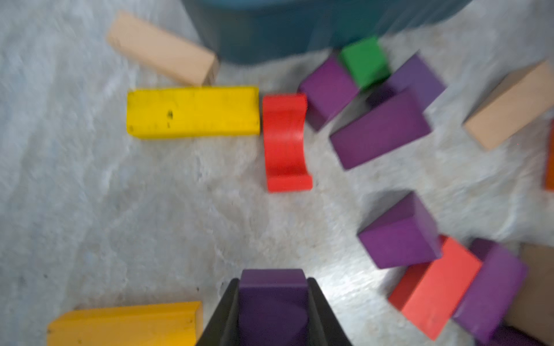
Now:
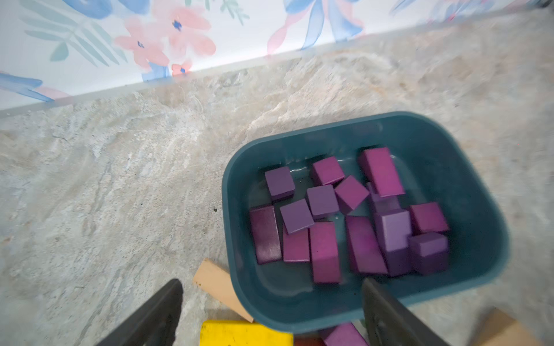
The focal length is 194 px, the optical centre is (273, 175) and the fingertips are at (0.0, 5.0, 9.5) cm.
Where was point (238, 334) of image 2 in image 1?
[182, 99]
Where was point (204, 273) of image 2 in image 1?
[124, 30]
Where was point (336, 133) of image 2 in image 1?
out of view
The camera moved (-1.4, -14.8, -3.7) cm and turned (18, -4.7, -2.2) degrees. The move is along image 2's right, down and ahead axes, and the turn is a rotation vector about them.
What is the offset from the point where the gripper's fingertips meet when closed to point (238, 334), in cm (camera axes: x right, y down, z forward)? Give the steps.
Same point in image 1: (182, 99)
Lens distortion: small, but non-square pixels can throw off triangulation
Estimated depth ~ 18.4 cm
Right of the camera ~ -3.3 cm
Down from the camera ~ 14.1 cm
Offset = (right, down, depth) - fingertips = (-3.3, 14.1, 18.4) - (0.0, 5.0, 9.5) = (-3.3, 9.1, 8.9) cm
Between the fingers? no
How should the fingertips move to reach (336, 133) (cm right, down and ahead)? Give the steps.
Same point in image 1: out of view, so can't triangulate
Estimated depth ~ 21.7 cm
Right of the camera ~ 7.0 cm
Down from the camera ~ -4.4 cm
Offset = (right, down, depth) - fingertips = (7.0, -4.4, 21.7) - (0.0, 5.0, 9.5) = (7.0, -9.4, 12.2) cm
Between the fingers? no
